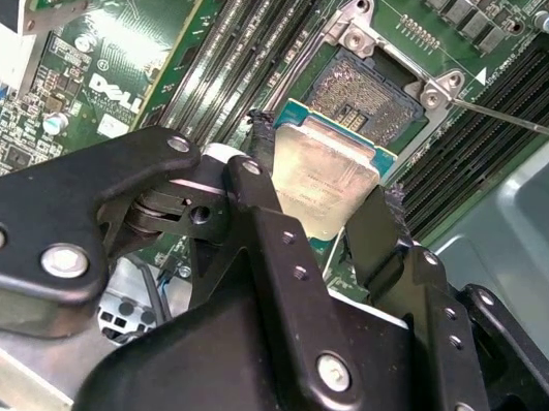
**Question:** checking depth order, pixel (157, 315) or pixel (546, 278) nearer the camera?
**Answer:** pixel (546, 278)

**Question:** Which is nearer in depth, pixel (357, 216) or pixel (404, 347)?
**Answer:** pixel (404, 347)

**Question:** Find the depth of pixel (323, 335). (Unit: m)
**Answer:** 0.067m

